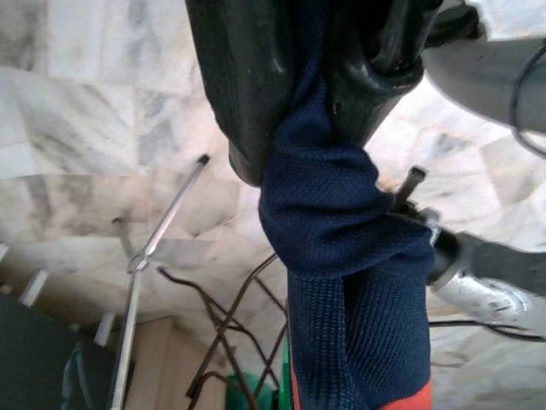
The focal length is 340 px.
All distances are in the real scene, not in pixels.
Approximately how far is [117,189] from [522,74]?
42.46 inches

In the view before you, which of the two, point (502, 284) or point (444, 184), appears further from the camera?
point (444, 184)

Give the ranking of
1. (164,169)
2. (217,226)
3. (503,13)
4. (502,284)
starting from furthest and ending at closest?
(217,226) → (164,169) → (503,13) → (502,284)

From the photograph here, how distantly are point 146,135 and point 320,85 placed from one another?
1.002m

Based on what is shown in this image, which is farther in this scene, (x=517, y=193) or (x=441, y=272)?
(x=517, y=193)

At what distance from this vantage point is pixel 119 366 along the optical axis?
2.658 ft

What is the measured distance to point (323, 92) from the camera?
0.060 meters

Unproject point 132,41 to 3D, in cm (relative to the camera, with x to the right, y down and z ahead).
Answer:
(-34.1, -40.9, 81.6)

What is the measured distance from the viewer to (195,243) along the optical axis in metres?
1.302

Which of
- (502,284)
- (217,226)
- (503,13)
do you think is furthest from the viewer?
(217,226)

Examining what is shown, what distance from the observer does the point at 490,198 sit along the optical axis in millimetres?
1230

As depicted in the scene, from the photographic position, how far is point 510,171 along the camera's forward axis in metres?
1.147

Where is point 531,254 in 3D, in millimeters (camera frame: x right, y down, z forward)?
(221, 38, 290)

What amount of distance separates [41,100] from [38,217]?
0.459m

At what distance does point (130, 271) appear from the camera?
0.959m

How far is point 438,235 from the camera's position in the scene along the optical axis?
1.041 feet

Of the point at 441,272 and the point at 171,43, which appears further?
the point at 171,43

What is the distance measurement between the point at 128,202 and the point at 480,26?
1.057 m

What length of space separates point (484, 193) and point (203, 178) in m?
0.990

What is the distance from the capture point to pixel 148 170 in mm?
1052

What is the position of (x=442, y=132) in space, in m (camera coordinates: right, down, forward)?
(0.514, -0.236, 1.029)

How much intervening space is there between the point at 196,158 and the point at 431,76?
74.9 cm

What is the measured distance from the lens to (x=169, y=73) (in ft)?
2.845
